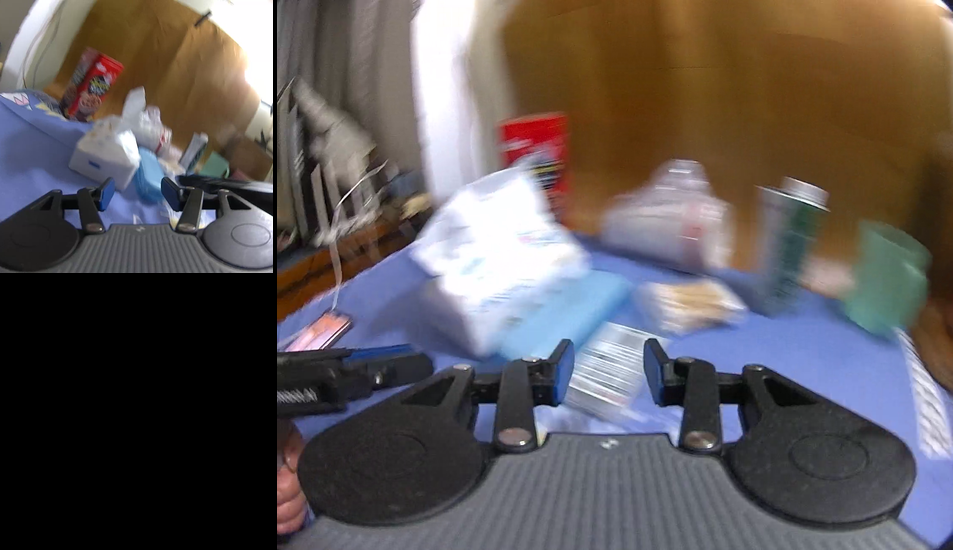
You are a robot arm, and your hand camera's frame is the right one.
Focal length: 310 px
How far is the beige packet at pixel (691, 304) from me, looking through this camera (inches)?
That's 10.4 inches.

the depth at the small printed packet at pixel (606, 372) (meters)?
Its depth is about 0.209 meters.

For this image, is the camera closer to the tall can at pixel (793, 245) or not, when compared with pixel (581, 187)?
Yes.

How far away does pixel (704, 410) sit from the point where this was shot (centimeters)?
6.9 centimeters, roughly.

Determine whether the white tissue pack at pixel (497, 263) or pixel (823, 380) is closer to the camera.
Pixel (823, 380) is in front.

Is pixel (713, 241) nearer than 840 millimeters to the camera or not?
Yes.

